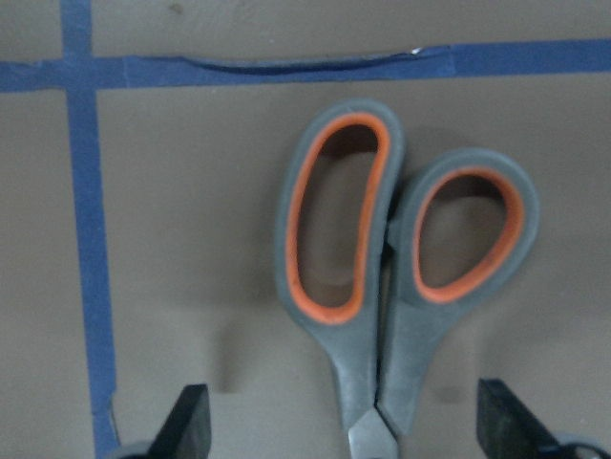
1. What's the planar correction from the current tool axis to the scissors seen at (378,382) in metres? Answer in a sentence.
The sideways and vertical offset from the gripper's axis to the scissors is 0.011 m right and 0.010 m up.
